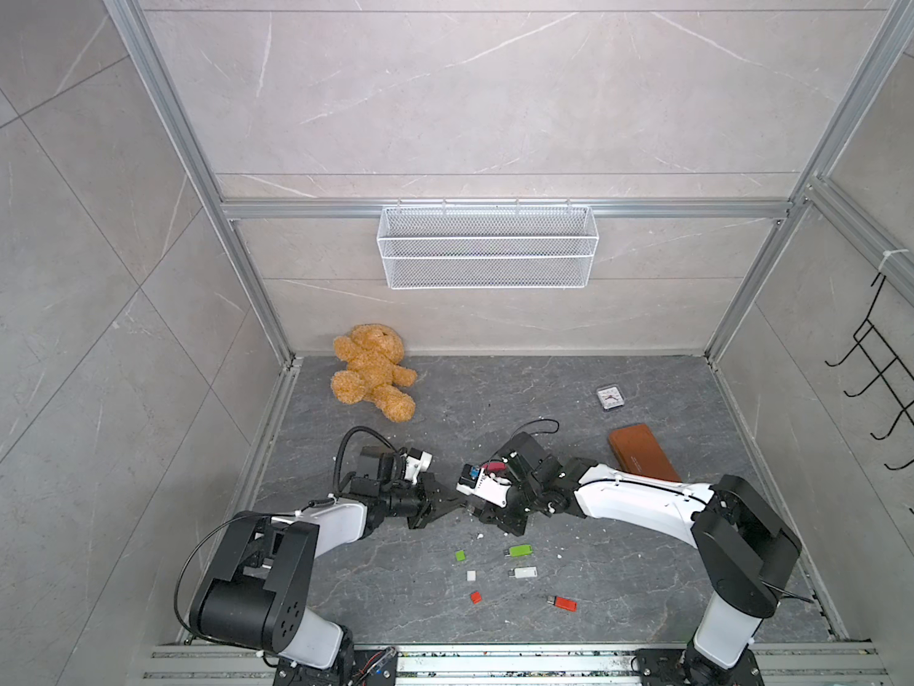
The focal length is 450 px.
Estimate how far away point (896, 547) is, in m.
0.731
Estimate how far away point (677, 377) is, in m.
1.188
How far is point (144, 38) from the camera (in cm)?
71.0
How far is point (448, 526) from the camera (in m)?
0.921
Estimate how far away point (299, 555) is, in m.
0.468
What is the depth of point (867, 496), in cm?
78.6
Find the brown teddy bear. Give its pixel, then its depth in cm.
(373, 353), 111.3 cm
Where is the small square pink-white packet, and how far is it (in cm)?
(611, 397), 111.2 cm
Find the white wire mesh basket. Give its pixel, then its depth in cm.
(411, 255), 95.4 cm
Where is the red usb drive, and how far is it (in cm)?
(566, 604), 82.1 cm
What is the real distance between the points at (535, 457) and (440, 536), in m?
0.323
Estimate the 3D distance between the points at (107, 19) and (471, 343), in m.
0.890
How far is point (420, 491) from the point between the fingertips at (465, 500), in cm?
10.3
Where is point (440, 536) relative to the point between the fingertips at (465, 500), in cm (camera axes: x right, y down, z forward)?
-5.2, 8.1, 3.8
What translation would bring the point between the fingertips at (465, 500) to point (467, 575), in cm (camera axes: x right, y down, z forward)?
0.5, 14.1, -1.2
